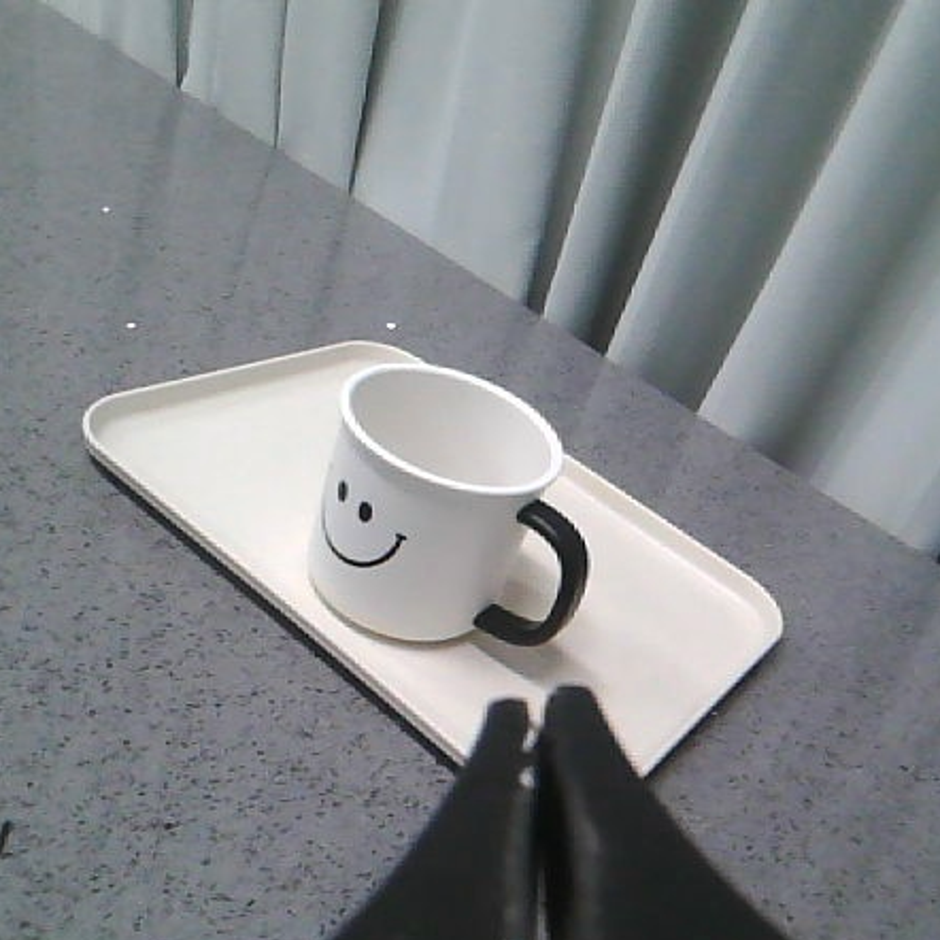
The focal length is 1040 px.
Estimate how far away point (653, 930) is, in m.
0.070
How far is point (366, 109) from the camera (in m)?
0.843
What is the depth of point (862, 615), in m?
0.576
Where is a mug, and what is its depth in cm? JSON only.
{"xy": [466, 494], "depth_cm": 38.7}
